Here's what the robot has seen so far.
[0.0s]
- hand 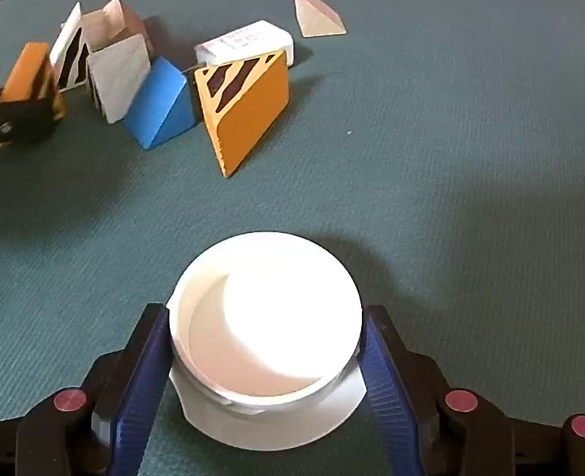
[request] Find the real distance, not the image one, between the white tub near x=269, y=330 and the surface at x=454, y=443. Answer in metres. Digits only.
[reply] 0.059
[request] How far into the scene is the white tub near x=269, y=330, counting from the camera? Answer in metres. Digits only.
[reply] 0.117
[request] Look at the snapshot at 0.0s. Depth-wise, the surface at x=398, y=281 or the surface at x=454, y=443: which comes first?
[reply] surface at x=454, y=443
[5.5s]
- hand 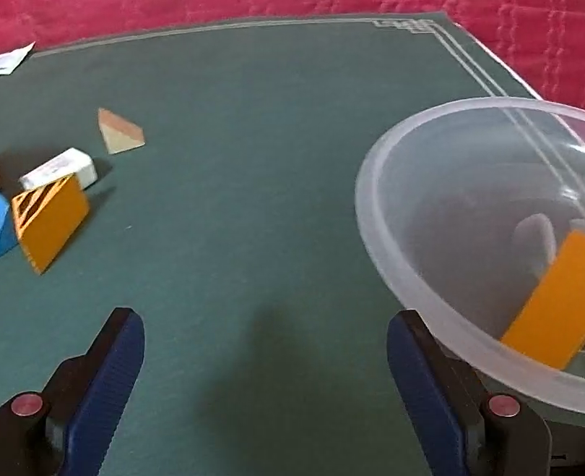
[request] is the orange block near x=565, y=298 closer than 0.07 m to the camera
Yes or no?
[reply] No
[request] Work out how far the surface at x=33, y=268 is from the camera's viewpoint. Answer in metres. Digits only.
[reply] 0.220
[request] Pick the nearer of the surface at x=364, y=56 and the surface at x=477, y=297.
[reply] surface at x=477, y=297
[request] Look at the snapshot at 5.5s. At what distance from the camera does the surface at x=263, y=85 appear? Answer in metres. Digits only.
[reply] 0.385
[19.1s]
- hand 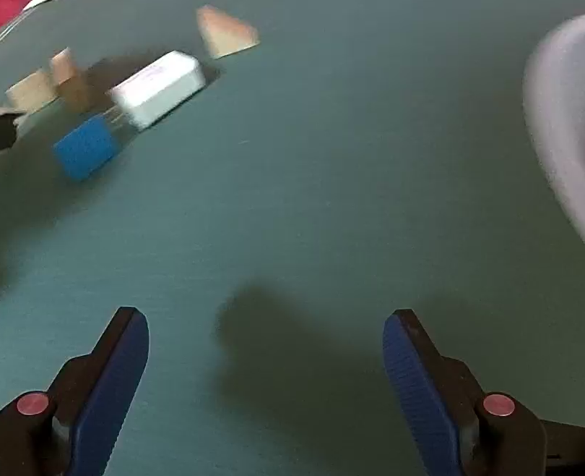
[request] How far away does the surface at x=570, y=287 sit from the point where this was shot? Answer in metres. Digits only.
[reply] 0.130
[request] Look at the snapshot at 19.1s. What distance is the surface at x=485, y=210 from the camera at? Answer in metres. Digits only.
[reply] 0.157
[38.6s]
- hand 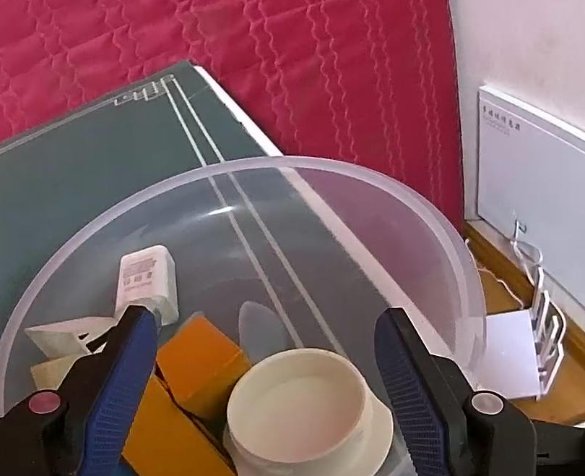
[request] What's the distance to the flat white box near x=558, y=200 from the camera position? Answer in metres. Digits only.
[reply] 0.713
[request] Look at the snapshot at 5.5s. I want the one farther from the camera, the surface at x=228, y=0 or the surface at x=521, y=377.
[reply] surface at x=228, y=0
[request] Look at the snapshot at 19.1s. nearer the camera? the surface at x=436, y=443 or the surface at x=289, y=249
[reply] surface at x=436, y=443
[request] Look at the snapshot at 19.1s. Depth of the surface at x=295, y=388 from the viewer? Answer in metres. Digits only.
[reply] 0.132
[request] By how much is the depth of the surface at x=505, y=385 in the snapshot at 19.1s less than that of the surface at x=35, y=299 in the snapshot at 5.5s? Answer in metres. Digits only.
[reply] 0.085
